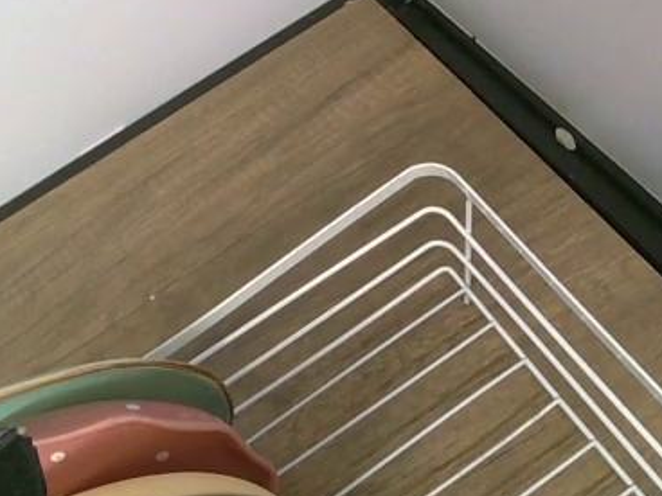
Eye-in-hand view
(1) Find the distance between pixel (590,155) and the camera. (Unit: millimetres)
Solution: 539 mm.
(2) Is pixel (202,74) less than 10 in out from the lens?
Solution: No.
